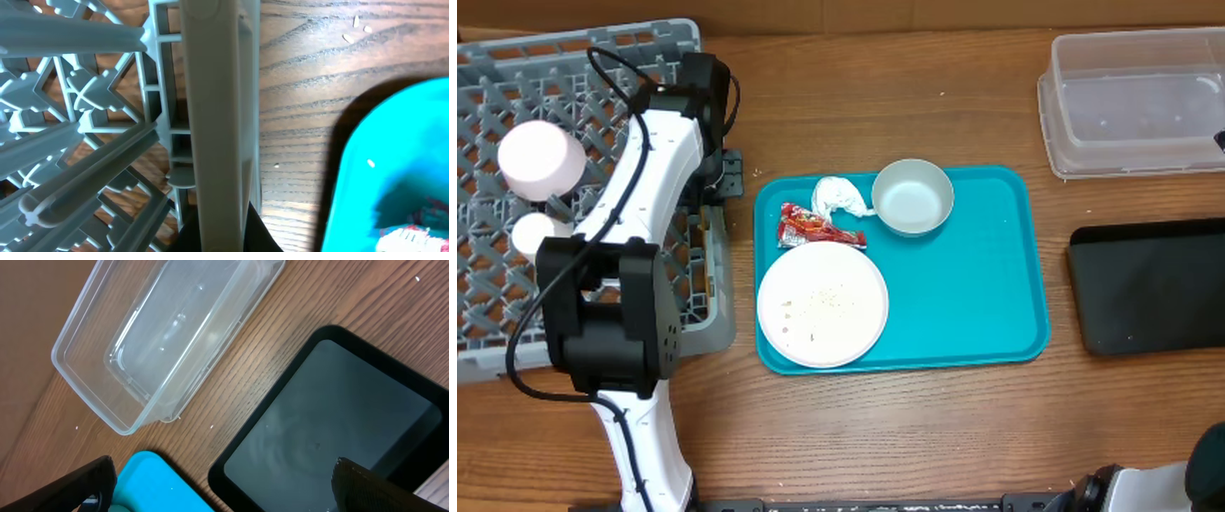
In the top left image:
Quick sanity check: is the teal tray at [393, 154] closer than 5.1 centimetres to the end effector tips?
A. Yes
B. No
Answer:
B.
